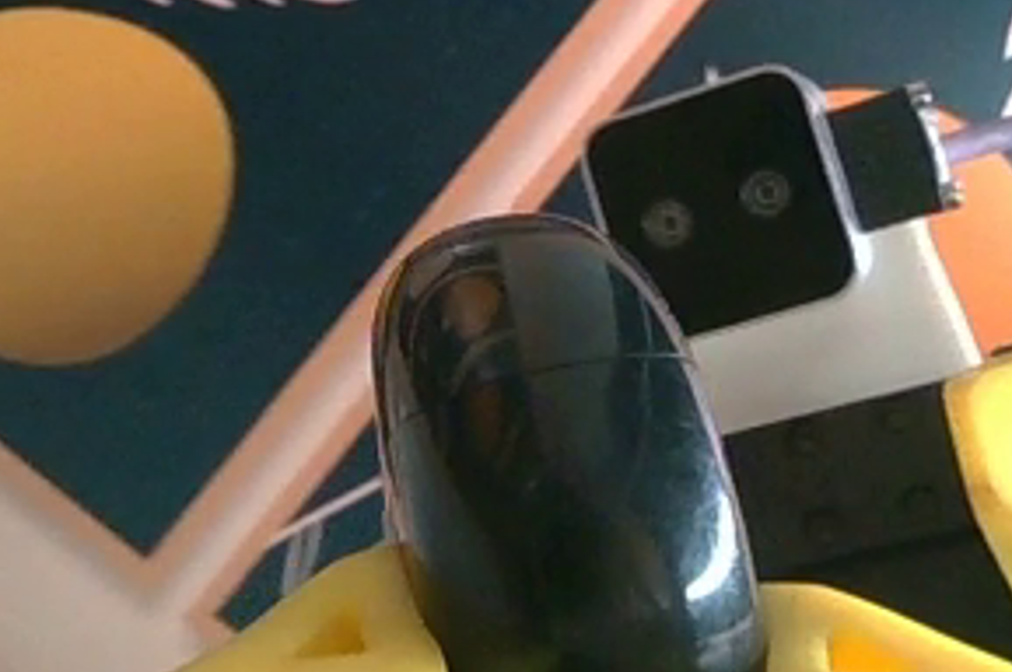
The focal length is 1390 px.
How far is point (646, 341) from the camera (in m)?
0.087
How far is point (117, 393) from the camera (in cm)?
68.1
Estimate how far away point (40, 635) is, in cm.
67.2
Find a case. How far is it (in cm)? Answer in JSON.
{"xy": [579, 603], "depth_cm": 7.5}
